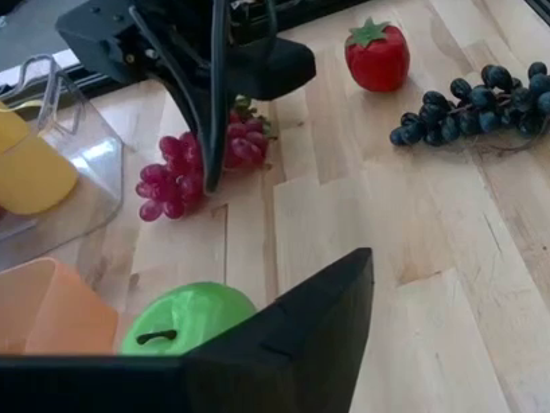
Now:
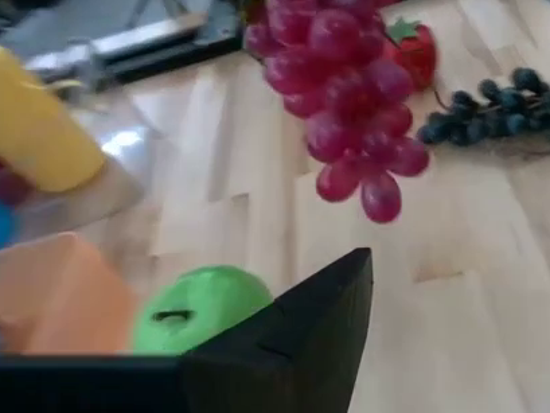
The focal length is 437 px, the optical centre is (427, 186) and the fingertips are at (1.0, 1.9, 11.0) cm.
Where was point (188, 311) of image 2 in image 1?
[172, 331]
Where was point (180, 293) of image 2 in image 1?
[163, 313]
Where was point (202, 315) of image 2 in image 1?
[185, 335]
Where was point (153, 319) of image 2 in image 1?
[138, 341]
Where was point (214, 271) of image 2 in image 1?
[195, 289]
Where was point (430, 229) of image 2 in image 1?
[408, 230]
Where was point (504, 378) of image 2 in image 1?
[488, 373]
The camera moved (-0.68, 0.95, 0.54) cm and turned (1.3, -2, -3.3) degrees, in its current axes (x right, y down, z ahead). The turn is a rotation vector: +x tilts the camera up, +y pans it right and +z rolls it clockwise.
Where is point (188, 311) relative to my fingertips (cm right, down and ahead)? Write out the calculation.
Match in image 1: (172, 331)
Lens distortion: small
Without the rotation = (172, 331) rotated by (-1.3, 2, 3.3) degrees = (182, 325)
Parallax in y = 325 - 311 = 14 px
Pixels from centre = 325 - 186 = 139 px
Depth = (focal length * move down - pixels from centre * move ahead) / parallax = (437 * 0.95 - 139 * 0.54) / 14 = (415.15 - 75.06) / 14 = 340.09 / 14 = 24.3 cm
Right of the camera = (x - centre x) * depth / focal length = (188 - 427) * 24.3 / 437 = -13.3 cm
Down from the camera = (y - centre y) * depth / focal length = (311 - 186) * 24.3 / 437 = 7.0 cm
Offset = (right, down, depth) - fingertips = (-13.3, 7.0, 24.3) - (1.0, 1.9, 11.0) = (-14.3, 5.1, 13.3) cm
Is that point where the fingertips would close? no
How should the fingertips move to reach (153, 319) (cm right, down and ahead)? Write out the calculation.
Match in image 1: (138, 341)
Lens distortion: small, but the point shifts too little to triangulate reliably
Depth by eye: about 23.9 cm
Right of the camera: about -15.1 cm
Down from the camera: about 7.4 cm
Offset = (right, down, depth) - fingertips = (-15.1, 7.4, 23.9) - (1.0, 1.9, 11.0) = (-16.1, 5.5, 12.9) cm
Is that point where the fingertips would close? no
